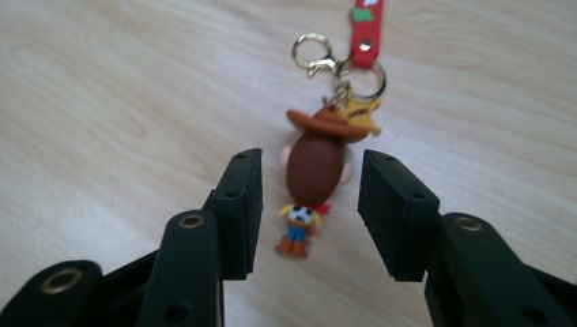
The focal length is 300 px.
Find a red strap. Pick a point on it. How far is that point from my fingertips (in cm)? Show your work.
Where the fingertips would meet: pixel (311, 180), depth ≈ 11.2 cm
Red strap: pixel (366, 27), depth ≈ 18.1 cm
Forward = object depth - fingertip depth = 18.1 - 11.2 = 6.9 cm
Right of the fingertips ≈ 4.0 cm
Down from the fingertips ≈ -9.0 cm
Straight-line distance = √(forward² + right² + down²) = √(6.9² + 4.0² + (-9.0)²) = 12.0 cm
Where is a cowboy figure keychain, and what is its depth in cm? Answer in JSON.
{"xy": [313, 179], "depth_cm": 13.6}
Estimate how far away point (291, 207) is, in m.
0.14
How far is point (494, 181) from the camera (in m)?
0.16
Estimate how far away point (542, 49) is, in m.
0.18
